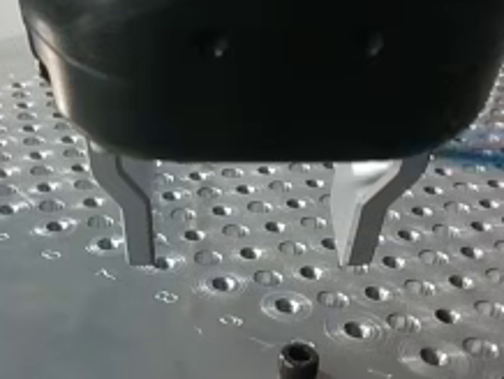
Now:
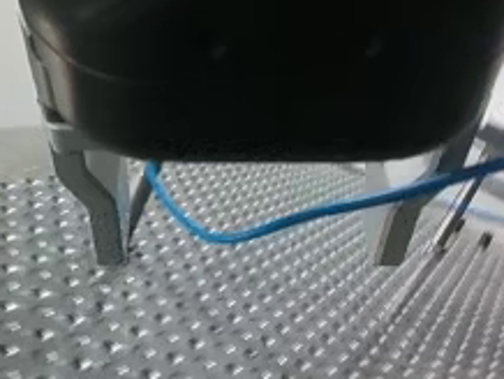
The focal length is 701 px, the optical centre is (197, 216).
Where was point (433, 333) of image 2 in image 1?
out of view
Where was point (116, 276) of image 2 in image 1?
hidden
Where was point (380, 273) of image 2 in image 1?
hidden
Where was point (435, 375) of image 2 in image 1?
out of view
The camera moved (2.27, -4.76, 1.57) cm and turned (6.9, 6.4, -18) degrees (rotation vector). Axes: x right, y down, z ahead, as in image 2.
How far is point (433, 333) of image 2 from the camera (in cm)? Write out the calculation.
In image 1: out of view, so can't triangulate
Estimated depth: about 43.4 cm
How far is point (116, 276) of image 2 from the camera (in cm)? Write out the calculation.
In image 1: hidden, so can't triangulate
Estimated depth: about 33.8 cm
